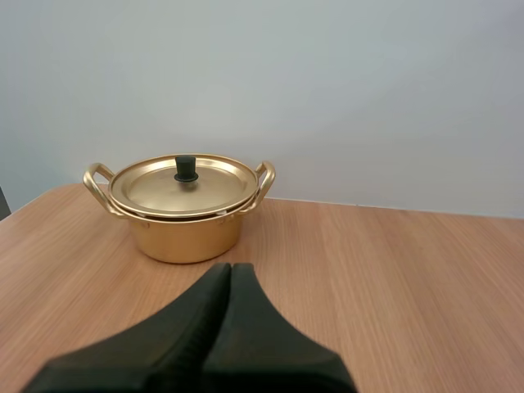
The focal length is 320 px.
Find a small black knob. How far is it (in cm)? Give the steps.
Location: (185, 168)
Edges: (186, 155), (186, 182)
Span in pixels = 182 - 155 = 27 px
Actual span: about 2.9 cm
Depth = focal length * actual span / span in pixels = 320 * 2.9 / 27 = 34.4 cm
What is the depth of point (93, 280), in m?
0.322
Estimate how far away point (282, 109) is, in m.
0.442
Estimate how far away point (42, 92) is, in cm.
45.0
